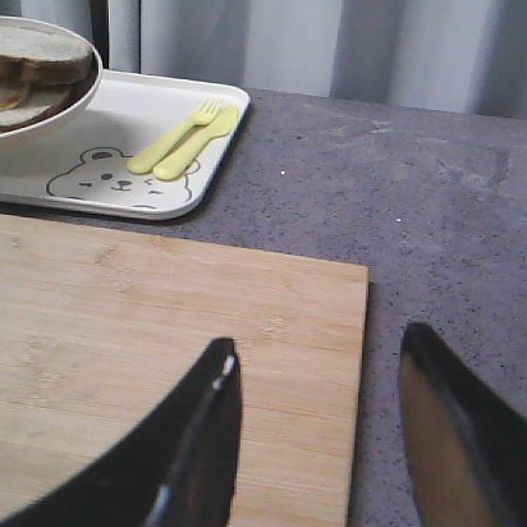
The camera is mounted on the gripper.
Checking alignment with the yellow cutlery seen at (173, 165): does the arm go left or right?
left
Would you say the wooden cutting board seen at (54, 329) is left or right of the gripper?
left
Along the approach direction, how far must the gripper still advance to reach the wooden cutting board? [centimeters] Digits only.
21.0
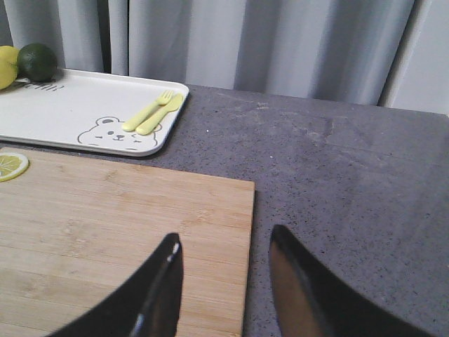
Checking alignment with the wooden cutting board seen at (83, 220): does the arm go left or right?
left
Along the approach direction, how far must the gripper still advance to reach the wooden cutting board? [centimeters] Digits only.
20.8
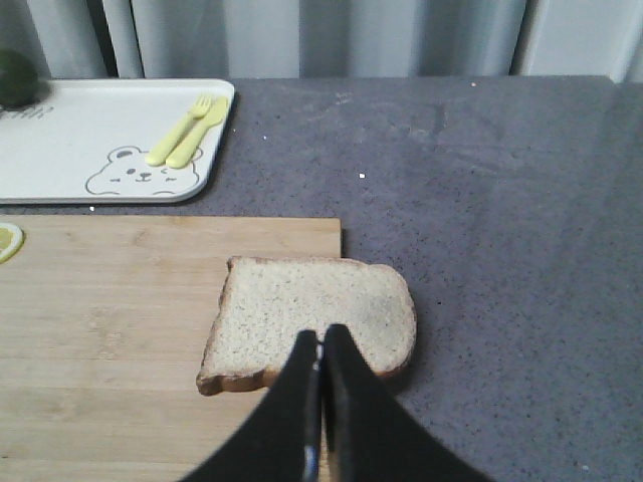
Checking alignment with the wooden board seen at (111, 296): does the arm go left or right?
left
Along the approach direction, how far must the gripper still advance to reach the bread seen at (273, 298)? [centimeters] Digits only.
21.3
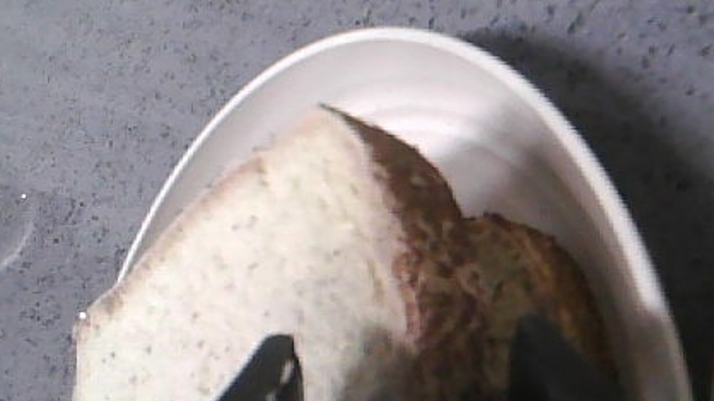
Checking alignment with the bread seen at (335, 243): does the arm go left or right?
left
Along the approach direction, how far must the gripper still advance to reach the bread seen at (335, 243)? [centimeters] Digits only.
1.8
